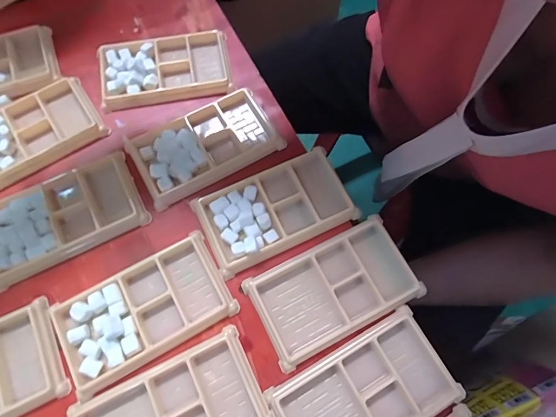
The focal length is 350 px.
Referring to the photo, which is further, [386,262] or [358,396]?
[386,262]

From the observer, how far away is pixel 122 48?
1.230ft

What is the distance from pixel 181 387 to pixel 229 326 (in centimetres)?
5.8

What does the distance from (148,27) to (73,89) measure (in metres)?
0.109

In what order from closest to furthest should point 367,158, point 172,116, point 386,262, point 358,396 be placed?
point 358,396 → point 386,262 → point 172,116 → point 367,158

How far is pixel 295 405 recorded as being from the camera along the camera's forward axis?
0.910ft

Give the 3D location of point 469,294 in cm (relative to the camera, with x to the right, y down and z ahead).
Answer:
(21.1, 9.4, 39.0)

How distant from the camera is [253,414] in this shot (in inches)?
10.70

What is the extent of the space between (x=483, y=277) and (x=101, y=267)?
0.384 m

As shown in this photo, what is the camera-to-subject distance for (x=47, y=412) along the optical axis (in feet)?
0.892

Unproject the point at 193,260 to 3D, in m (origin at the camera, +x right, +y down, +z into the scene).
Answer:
(-0.074, 0.046, 0.311)

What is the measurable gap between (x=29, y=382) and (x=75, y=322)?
0.055 metres

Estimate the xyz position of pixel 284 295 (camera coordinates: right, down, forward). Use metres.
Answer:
(0.006, 0.075, 0.304)

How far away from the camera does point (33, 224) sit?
0.304 m

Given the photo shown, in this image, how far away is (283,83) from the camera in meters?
0.502

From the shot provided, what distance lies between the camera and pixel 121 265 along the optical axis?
1.013 feet

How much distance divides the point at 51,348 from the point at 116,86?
0.248 metres

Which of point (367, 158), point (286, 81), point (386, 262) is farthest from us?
point (367, 158)

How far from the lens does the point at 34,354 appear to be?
287 mm

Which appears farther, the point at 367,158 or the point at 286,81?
the point at 367,158

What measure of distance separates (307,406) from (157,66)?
0.350m

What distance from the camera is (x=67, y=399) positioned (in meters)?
0.274
